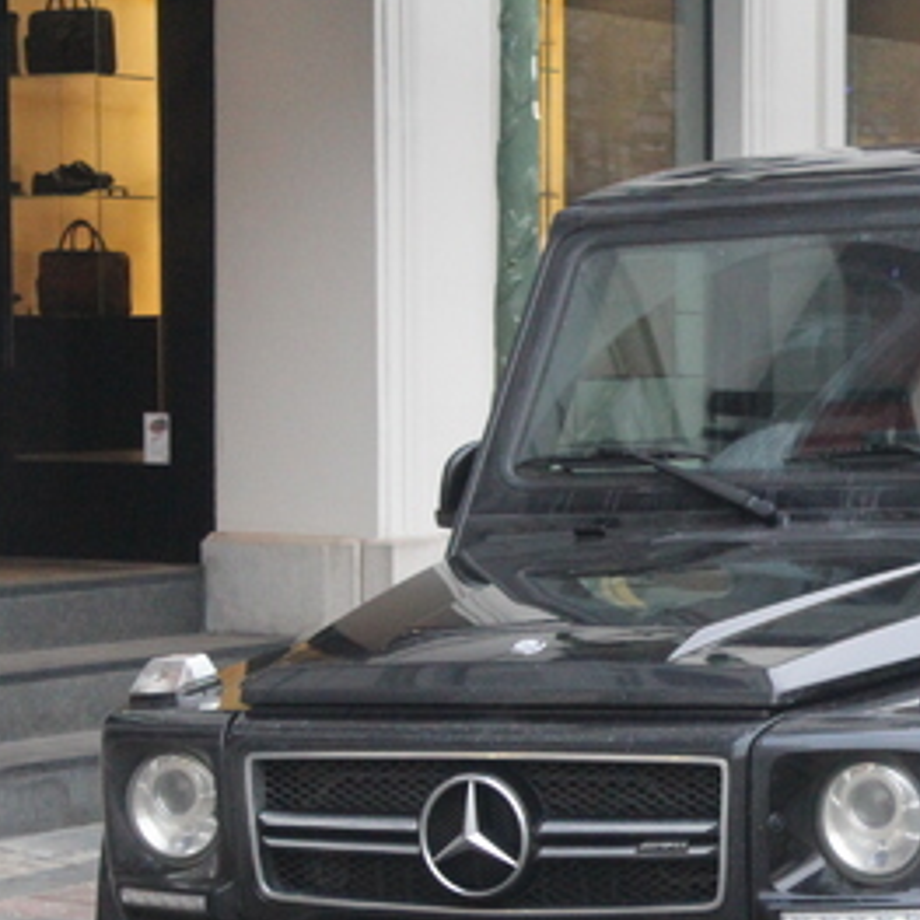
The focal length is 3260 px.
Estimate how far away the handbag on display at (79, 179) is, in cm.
1229.7
